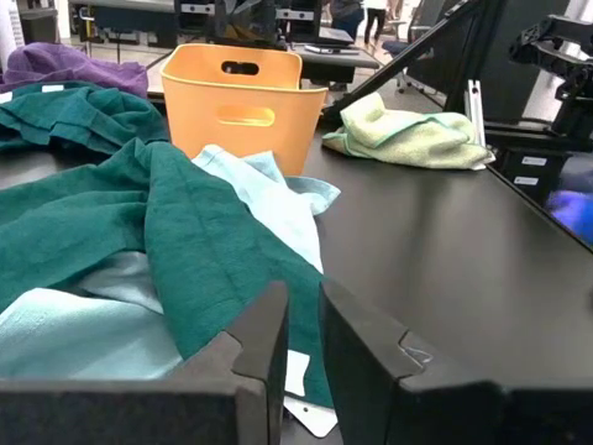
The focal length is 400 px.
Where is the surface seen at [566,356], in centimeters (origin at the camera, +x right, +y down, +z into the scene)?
(19.7, 9.9, 30.5)

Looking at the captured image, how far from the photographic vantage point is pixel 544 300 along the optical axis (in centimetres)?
36.1

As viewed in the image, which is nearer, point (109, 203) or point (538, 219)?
point (109, 203)

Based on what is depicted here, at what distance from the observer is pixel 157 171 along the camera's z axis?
0.850 ft

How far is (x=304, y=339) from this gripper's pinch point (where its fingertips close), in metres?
0.139

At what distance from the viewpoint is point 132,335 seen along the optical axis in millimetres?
217

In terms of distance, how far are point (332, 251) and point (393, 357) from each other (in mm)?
321

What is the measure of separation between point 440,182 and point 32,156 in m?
0.544

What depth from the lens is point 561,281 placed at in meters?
0.393

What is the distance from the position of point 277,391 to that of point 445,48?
801 millimetres

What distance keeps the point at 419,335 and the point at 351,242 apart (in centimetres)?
12.5

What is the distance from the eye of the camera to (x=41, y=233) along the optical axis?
226 millimetres

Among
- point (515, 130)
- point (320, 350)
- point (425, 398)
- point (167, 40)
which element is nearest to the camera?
point (425, 398)

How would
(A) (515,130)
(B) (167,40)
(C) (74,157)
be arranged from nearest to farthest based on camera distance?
(C) (74,157)
(A) (515,130)
(B) (167,40)

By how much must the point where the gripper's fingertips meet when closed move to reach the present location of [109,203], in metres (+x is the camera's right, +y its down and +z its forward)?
(-0.134, -0.034, 0.162)

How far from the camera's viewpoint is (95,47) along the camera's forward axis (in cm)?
113.5

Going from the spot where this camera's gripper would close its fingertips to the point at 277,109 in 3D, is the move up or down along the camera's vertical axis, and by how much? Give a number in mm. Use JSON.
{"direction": "up", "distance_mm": 138}

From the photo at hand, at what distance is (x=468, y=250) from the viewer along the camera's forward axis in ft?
1.382

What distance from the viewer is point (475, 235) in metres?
0.450

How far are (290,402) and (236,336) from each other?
0.176m

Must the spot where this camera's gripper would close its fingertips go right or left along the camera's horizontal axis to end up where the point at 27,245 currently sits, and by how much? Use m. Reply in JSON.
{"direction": "left", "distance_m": 0.160}

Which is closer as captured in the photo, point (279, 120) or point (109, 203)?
point (109, 203)

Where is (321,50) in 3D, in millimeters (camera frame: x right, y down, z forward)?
(69, -487, 1140)

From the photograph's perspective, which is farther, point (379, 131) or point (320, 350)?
point (379, 131)

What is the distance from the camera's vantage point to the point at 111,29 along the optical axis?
103.3cm

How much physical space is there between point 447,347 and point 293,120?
265 mm

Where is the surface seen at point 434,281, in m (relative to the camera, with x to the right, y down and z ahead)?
(0.122, 0.053, 0.366)
